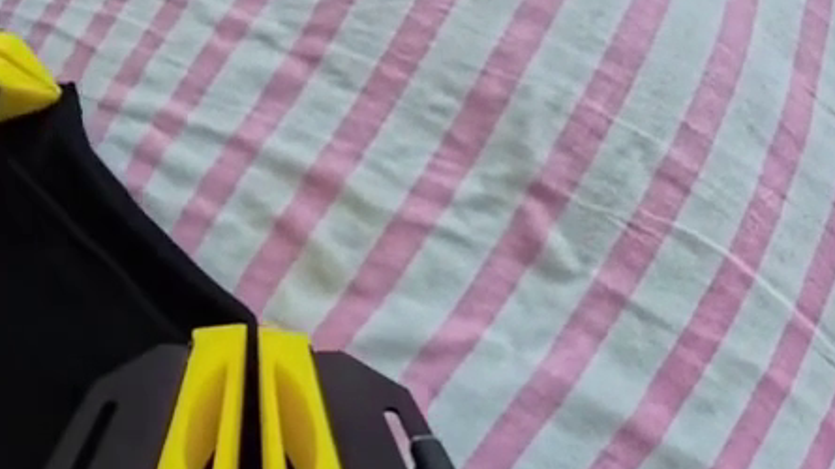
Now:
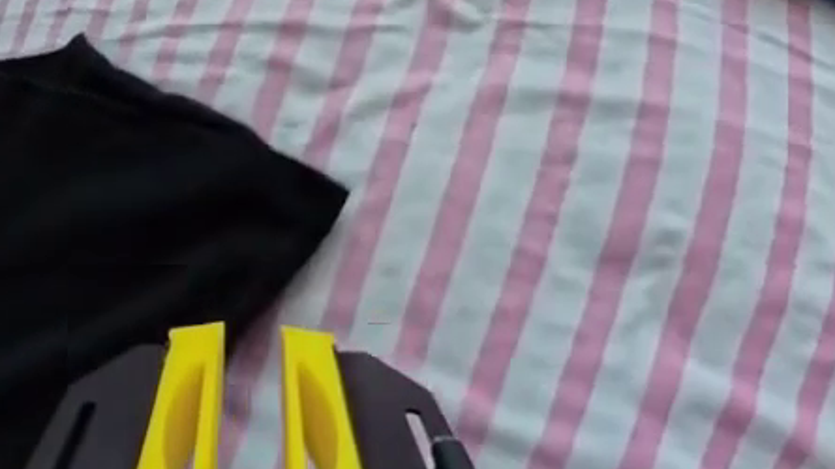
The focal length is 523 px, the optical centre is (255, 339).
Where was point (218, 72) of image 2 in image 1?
[208, 209]
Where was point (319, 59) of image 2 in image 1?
[345, 244]
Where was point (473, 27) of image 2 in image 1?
[560, 277]
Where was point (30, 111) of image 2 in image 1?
out of view
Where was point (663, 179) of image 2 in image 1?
out of view
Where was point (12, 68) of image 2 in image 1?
out of view
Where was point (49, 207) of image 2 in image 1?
out of view
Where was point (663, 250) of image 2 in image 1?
out of view
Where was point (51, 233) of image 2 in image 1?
out of view
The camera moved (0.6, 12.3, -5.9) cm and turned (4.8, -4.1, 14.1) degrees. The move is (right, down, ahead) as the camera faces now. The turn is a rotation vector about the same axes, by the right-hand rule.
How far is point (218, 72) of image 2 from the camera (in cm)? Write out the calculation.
Same point in image 1: (208, 209)
Lens distortion: too large to triangulate
Depth by eye ≈ 28.2 cm
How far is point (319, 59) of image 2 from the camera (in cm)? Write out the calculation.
Same point in image 1: (345, 244)
Lens distortion: too large to triangulate
Depth by eye ≈ 26.0 cm
